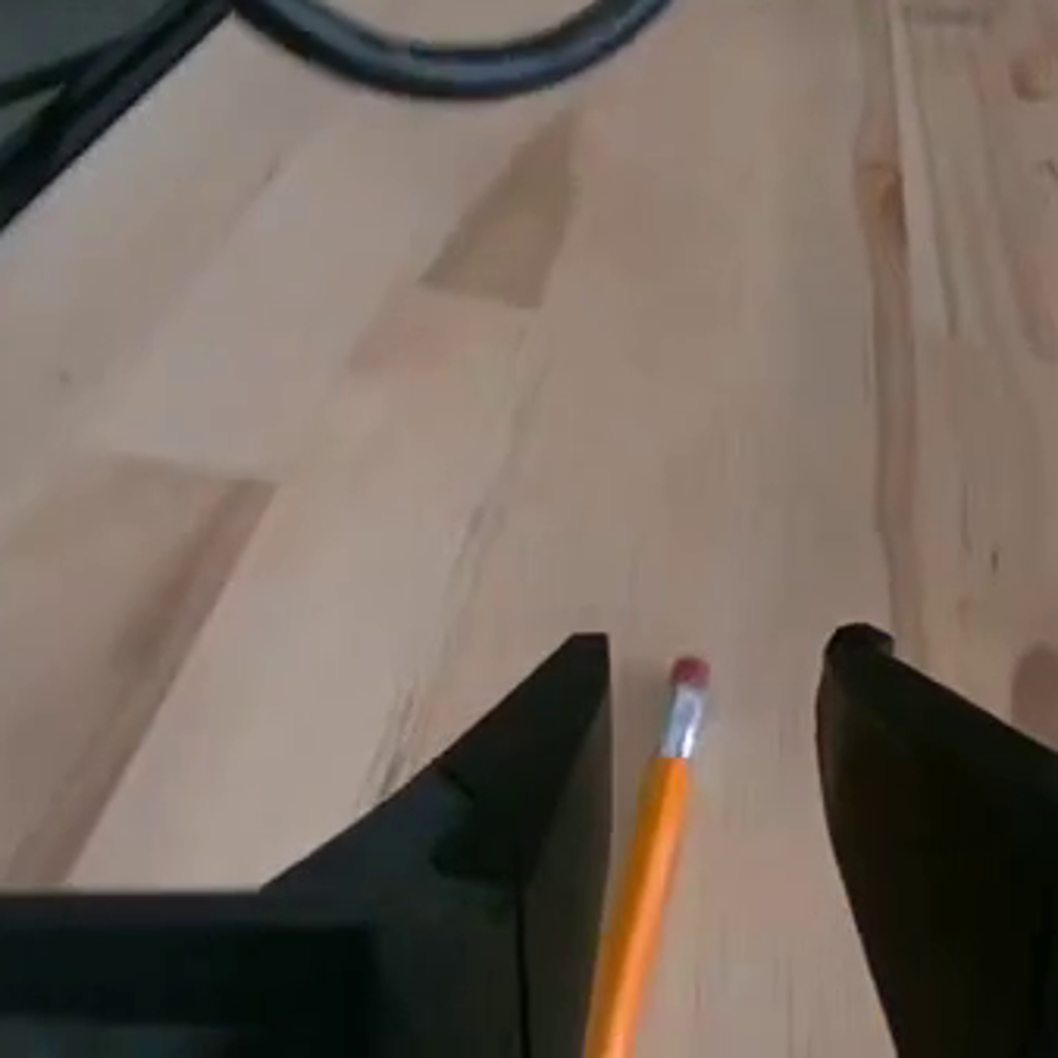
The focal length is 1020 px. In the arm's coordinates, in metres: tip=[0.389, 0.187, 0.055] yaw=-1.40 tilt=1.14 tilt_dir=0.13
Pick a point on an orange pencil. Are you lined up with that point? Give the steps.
Orange pencil: at (627, 953)
Where the gripper would land if lowered vertically: (671, 913)
Error right in the image ~ -0.007 m
Error up in the image ~ -0.007 m
Image right, in the arm's axes = (cos(yaw), sin(yaw)) = (cos(-1.40), sin(-1.40)) = (0.170, -0.985)
Image up, in the arm's axes = (-sin(yaw), cos(yaw)) = (0.985, 0.170)
Move = error right * image right + error up * image up = -0.007 * (0.170, -0.985) + (-0.007) * (0.985, 0.170) = (-0.008, 0.006) m
Goal = tip + move = (0.389, 0.187) + (-0.008, 0.006) = (0.381, 0.193) m
Length of the move = sqrt((-0.008)**2 + 0.006**2) = 0.010 m
Lined up (within 0.02 m)? 0.010 < 0.02, so yes
